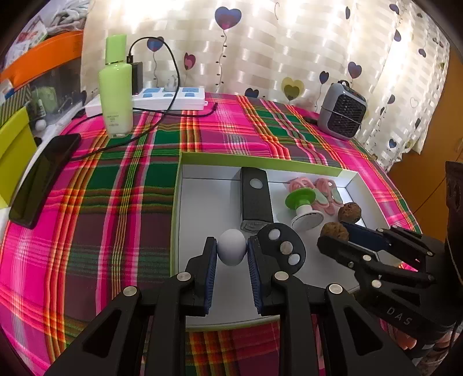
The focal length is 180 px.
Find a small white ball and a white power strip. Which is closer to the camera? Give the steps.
Small white ball: pixel (232, 242), depth: about 11.3 cm
White power strip: pixel (190, 98), depth: about 28.4 cm
Depths: 11.3 < 28.4
Closer to the camera: small white ball
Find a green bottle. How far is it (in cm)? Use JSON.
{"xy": [115, 77], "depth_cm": 14.8}
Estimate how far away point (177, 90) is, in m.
0.267
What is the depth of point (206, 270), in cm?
8.3
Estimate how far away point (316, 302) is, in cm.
6.2
